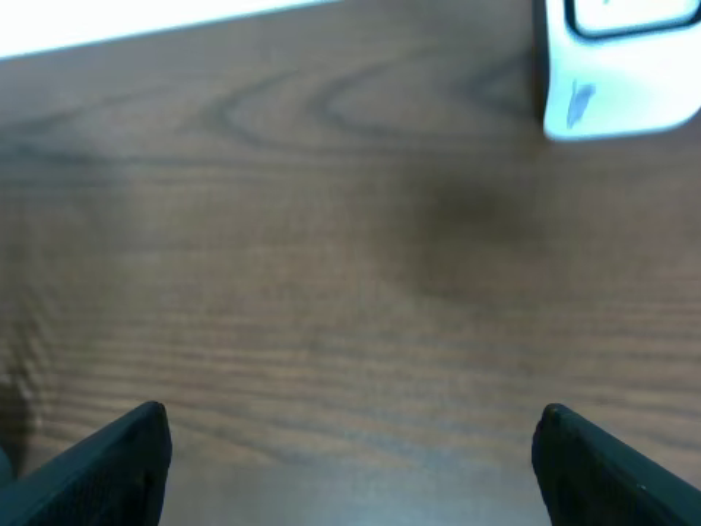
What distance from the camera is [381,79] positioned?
1.155 feet

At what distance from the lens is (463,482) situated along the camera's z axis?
265mm

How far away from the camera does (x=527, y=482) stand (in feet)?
0.85

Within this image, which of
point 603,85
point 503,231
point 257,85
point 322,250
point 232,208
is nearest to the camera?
point 603,85

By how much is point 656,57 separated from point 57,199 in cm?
43.0

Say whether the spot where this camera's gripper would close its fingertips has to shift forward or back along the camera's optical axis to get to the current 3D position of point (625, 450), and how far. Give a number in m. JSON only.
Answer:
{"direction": "back", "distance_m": 0.023}

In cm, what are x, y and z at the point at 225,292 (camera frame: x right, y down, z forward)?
(-8.7, 2.1, 33.1)

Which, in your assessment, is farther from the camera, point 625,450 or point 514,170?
point 514,170

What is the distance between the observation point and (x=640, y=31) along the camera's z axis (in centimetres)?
25.1

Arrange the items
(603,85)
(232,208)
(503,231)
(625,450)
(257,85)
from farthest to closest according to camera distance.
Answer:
(257,85)
(232,208)
(503,231)
(603,85)
(625,450)

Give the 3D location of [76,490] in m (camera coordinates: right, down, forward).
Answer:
(-0.040, 0.033, 0.068)

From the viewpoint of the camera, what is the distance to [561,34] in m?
0.26

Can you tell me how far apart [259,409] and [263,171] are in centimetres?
16.9

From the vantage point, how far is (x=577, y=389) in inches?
10.47

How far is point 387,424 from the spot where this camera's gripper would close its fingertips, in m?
0.20

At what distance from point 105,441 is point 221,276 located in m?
0.26

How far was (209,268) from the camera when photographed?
33.9 cm

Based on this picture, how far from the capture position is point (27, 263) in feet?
1.24

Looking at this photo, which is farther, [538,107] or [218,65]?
[218,65]

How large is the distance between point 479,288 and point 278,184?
0.524 feet

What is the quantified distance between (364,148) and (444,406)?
0.18m

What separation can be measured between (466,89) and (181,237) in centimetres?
23.2

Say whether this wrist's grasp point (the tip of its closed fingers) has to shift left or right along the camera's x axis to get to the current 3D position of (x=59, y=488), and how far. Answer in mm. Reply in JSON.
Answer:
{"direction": "left", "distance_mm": 38}

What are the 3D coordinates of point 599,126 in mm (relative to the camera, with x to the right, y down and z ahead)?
(150, -83, 286)

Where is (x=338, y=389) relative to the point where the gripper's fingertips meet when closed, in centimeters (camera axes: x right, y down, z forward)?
(-0.6, 4.5, 20.0)

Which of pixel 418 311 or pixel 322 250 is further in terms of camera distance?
pixel 322 250

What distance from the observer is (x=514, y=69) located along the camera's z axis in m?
0.33
